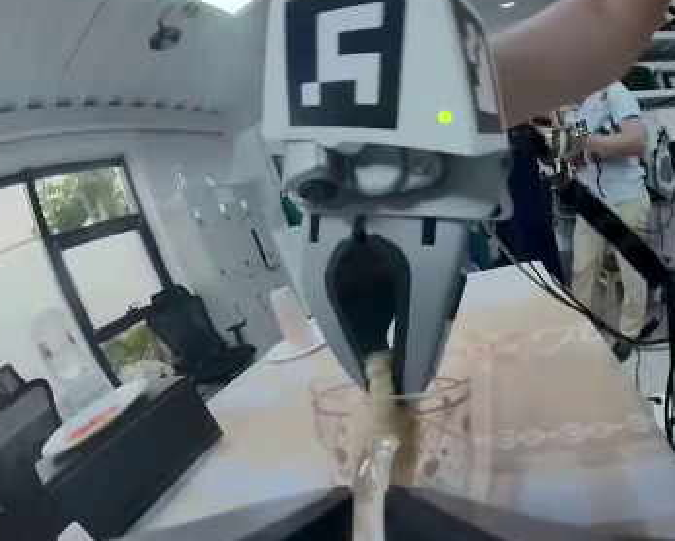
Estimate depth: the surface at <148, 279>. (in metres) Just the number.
2.58

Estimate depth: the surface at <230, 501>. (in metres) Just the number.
0.21

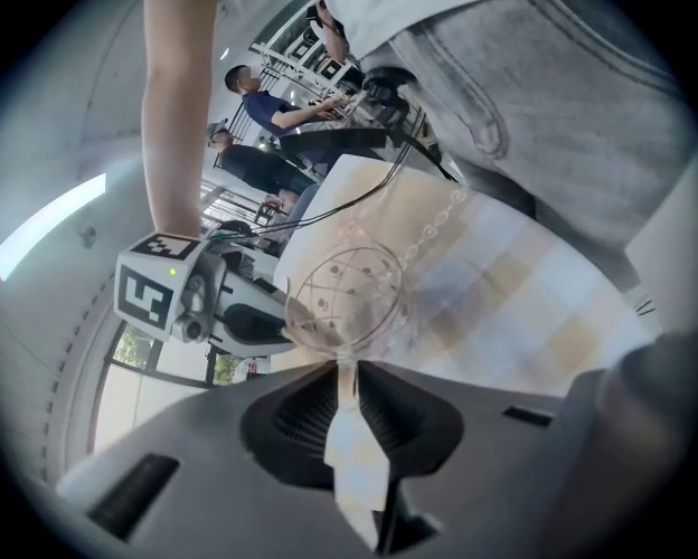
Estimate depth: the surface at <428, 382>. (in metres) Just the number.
0.07

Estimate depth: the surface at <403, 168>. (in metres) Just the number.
0.26

